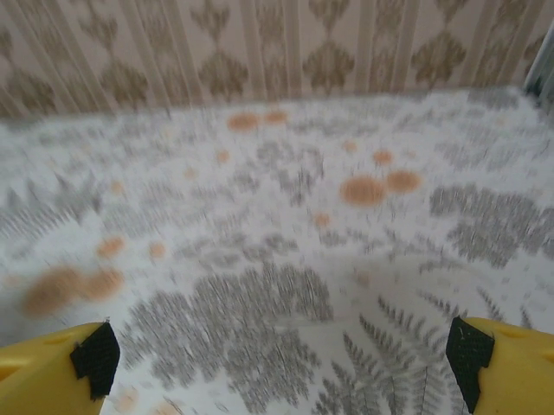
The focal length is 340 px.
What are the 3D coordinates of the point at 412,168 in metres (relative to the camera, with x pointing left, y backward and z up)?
(-0.132, -0.335, 0.039)

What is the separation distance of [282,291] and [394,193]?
142 millimetres

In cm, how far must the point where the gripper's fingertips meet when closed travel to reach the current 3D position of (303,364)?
14.4

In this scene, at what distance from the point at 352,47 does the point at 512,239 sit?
0.961ft

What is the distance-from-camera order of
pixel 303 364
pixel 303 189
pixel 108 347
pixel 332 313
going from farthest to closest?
1. pixel 303 189
2. pixel 332 313
3. pixel 303 364
4. pixel 108 347

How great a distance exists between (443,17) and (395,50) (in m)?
0.062

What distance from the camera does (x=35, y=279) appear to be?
28.5 cm

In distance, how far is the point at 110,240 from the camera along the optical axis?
307mm

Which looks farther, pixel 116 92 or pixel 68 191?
pixel 116 92

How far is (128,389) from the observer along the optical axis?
8.61 inches

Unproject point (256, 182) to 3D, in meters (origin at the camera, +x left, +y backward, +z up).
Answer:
(0.023, -0.342, 0.025)

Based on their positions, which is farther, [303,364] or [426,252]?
[426,252]

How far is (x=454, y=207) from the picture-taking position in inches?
11.71

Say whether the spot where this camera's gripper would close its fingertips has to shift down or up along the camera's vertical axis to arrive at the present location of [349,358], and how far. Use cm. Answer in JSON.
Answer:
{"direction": "down", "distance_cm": 6.3}

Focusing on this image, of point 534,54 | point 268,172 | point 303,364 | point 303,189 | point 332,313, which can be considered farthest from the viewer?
point 534,54

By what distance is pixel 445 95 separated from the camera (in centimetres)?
41.8

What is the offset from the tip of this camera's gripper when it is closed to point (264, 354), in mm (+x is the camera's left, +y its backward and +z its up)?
(11, -133, -63)

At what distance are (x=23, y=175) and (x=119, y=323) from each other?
0.255 metres

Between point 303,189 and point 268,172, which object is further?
point 268,172

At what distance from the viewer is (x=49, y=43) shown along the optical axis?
42.8 centimetres

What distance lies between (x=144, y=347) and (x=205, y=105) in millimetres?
321

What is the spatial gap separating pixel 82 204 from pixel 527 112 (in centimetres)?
49.6

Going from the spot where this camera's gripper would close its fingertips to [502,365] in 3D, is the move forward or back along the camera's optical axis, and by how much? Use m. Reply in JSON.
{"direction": "back", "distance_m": 0.020}

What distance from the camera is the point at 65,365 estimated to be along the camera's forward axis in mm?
73

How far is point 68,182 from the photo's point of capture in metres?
0.369

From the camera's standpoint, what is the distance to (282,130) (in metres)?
0.399

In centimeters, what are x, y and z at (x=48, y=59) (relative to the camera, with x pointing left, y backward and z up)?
(30.6, -44.3, 19.7)
